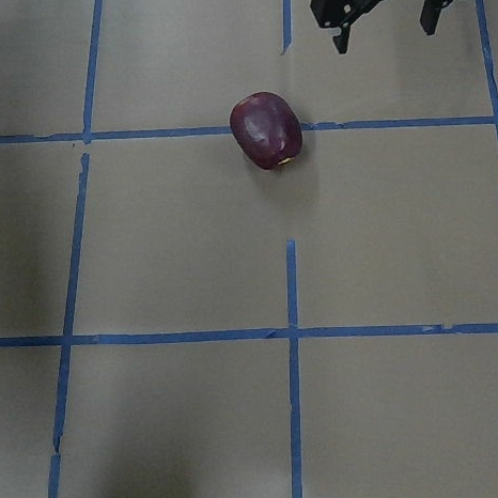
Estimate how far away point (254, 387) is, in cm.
76.9
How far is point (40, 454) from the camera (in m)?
0.75
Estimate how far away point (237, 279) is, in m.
0.81
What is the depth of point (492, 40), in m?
0.92
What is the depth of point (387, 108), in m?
0.89
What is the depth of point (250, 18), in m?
0.95
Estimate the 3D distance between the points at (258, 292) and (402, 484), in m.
0.23
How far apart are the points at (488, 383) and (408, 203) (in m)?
0.20
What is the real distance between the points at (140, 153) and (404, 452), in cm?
43.3
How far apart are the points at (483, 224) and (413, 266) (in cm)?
9.4
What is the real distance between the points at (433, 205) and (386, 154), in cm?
8.0
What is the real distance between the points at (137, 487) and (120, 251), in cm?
24.2
